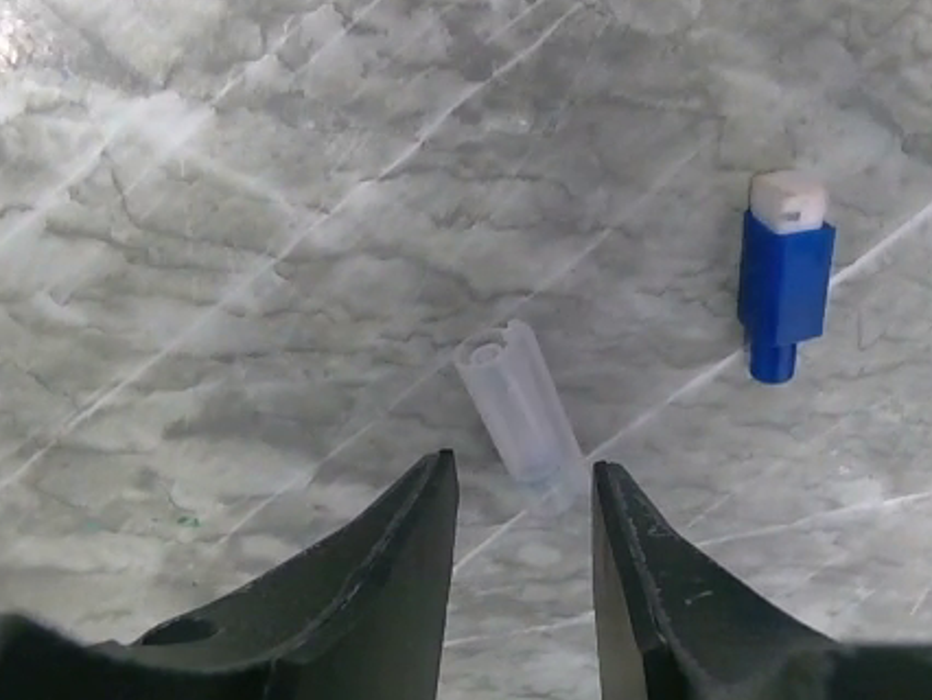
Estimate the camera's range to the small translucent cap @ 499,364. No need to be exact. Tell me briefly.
That's 16 centimeters.

